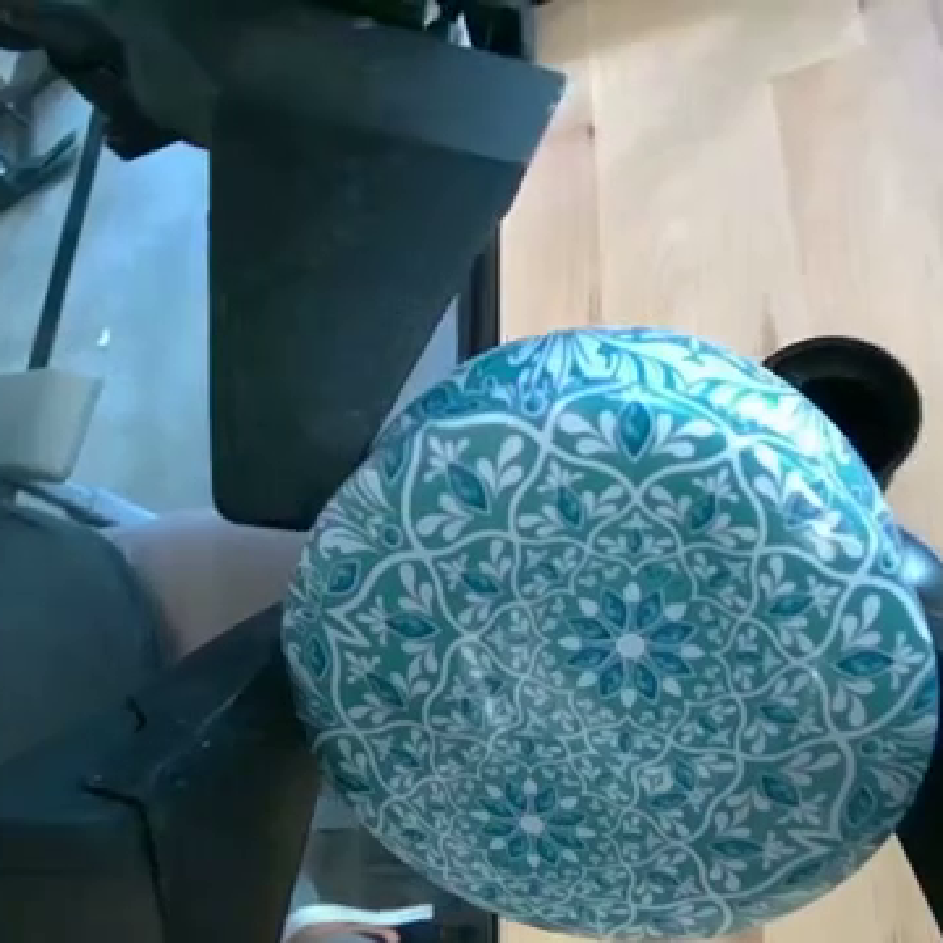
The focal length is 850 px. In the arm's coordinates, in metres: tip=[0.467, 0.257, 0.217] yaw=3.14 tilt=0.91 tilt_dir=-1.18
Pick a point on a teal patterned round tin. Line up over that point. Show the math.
Teal patterned round tin: pixel (611, 629)
Where the gripper would land: (604, 612)
Error right in the image ~ 0.010 m
Error up in the image ~ -0.010 m
Image right, in the arm's axes = (cos(yaw), sin(yaw)) = (cos(3.14), sin(3.14)) = (-1.000, 0.002)
Image up, in the arm's axes = (-sin(yaw), cos(yaw)) = (-0.002, -1.000)
Move = error right * image right + error up * image up = 0.010 * (-1.000, 0.002) + (-0.010) * (-0.002, -1.000) = (-0.010, 0.010) m
Goal = tip + move = (0.467, 0.257) + (-0.010, 0.010) = (0.457, 0.267) m
Distance to move = sqrt((-0.010)**2 + 0.010**2) = 0.014 m
Already lined up (within 0.02 m)? 0.014 < 0.02, so yes
